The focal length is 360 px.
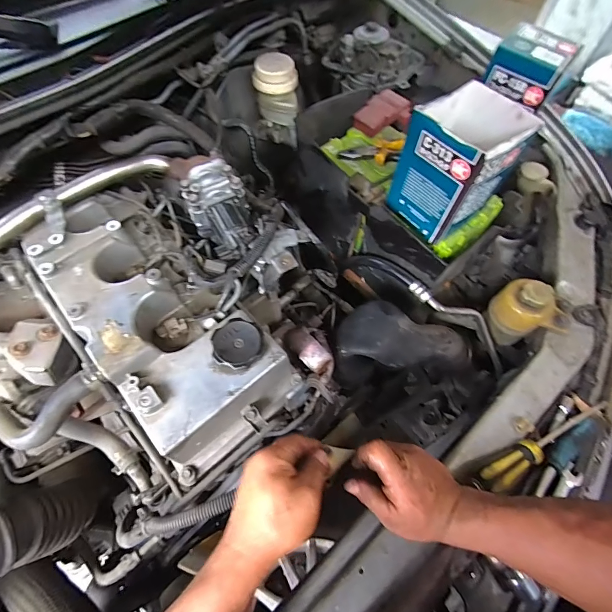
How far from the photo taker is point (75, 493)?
0.490 m

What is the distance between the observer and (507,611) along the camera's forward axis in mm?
402

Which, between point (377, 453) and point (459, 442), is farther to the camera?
point (459, 442)

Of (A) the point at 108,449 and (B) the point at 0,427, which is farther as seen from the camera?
(A) the point at 108,449

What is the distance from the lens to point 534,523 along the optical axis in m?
0.322

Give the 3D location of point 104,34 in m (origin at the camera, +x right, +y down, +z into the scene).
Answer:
(-0.307, -0.415, 0.548)

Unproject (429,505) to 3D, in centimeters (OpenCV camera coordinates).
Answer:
(12.5, 20.1, 36.2)

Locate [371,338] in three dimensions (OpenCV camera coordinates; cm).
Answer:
(9.8, 4.9, 54.0)

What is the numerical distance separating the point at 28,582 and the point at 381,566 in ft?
1.420

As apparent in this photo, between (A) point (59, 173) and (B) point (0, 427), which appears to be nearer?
(B) point (0, 427)

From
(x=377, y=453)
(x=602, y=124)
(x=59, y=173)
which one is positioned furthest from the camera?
(x=602, y=124)

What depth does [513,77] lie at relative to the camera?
52.9 cm

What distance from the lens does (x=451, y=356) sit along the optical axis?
60.5 centimetres

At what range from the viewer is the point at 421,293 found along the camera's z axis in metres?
0.572

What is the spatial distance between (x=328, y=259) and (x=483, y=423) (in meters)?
0.317

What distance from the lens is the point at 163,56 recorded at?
1.870 feet

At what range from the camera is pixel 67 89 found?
0.502 metres

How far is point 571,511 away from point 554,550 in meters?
0.036

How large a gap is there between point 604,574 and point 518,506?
0.240 ft

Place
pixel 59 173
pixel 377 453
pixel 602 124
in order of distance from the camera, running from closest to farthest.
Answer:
1. pixel 377 453
2. pixel 59 173
3. pixel 602 124

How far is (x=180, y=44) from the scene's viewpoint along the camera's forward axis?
58.6 cm

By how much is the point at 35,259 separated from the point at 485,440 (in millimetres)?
622

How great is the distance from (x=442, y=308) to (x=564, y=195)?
301 millimetres
